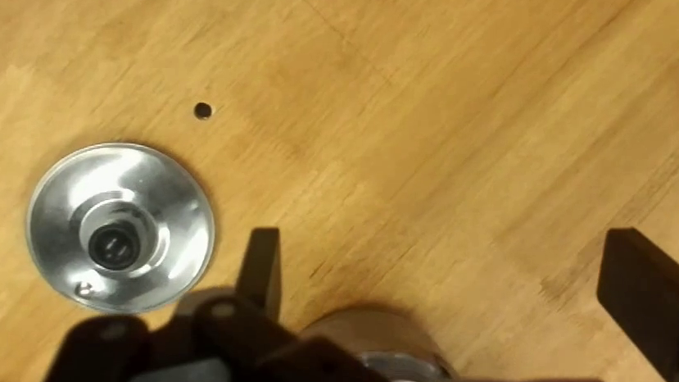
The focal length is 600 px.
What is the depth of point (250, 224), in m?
0.34
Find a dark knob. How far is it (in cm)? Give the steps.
Location: (115, 239)
Edge pixels: (88, 246), (139, 246)
Apparent size = 139 - 88 = 51 px
True size ≈ 2.4 cm
Distance = focal length · true size / apparent size = 600 · 2.4 / 51 = 28.2 cm
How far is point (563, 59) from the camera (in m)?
0.34
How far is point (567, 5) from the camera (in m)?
0.34
